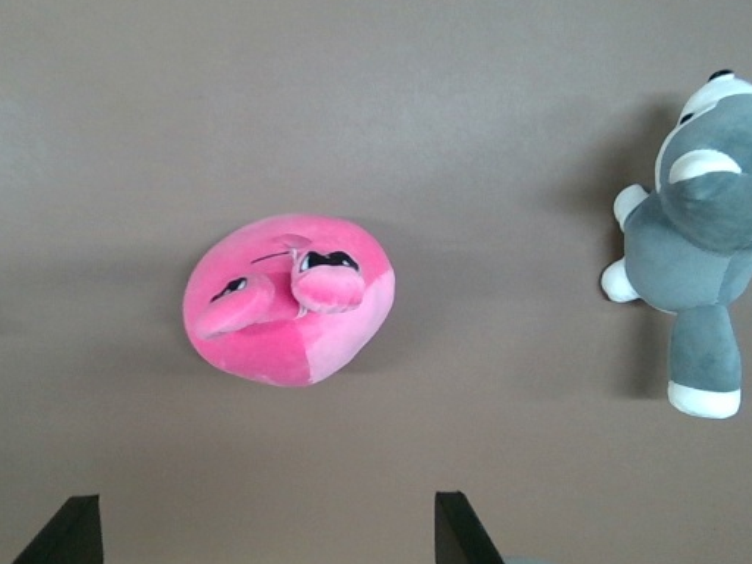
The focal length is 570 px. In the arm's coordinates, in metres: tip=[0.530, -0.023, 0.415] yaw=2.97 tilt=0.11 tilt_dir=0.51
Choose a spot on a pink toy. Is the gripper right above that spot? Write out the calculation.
Pink toy: at (291, 294)
Spot straight below the gripper: (318, 311)
Error right in the picture ≈ -0.019 m
Error up in the picture ≈ 0.014 m
Picture right, in the arm's axes = (cos(yaw), sin(yaw)) = (cos(2.97), sin(2.97)) = (-0.985, 0.171)
Picture up, in the arm's axes = (-sin(yaw), cos(yaw)) = (-0.171, -0.985)
Move = error right × picture right + error up × picture up = -0.019 × (-0.985, 0.171) + 0.014 × (-0.171, -0.985) = (0.016, -0.017) m
Goal = tip + move = (0.530, -0.023) + (0.016, -0.017) = (0.546, -0.040) m
Distance to move = √(0.016² + (-0.017)²) = 0.023 m
Lined up (within 0.02 m)? 0.023 ≥ 0.02, so no
